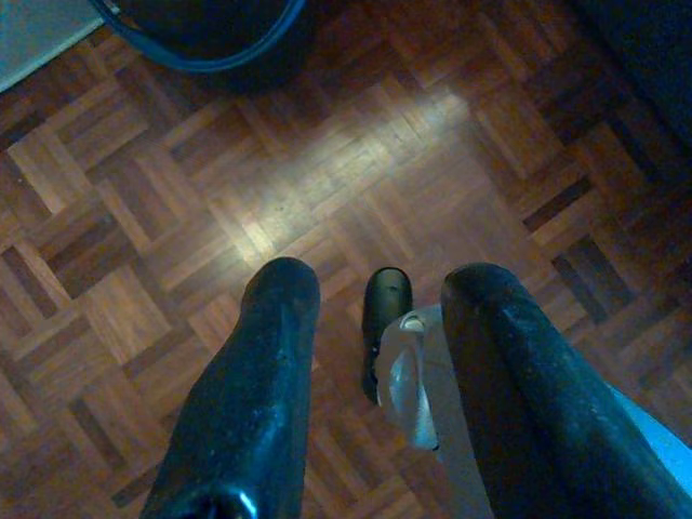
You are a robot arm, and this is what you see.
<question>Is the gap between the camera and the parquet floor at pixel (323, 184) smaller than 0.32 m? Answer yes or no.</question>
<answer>No.</answer>
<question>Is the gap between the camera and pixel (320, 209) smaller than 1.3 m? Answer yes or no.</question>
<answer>Yes.</answer>
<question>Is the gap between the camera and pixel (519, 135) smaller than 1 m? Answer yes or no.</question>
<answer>Yes.</answer>
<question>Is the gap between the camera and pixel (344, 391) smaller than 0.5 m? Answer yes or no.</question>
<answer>No.</answer>
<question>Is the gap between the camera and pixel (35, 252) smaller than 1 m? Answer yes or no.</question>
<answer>Yes.</answer>
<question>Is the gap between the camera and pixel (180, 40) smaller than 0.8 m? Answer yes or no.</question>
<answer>Yes.</answer>
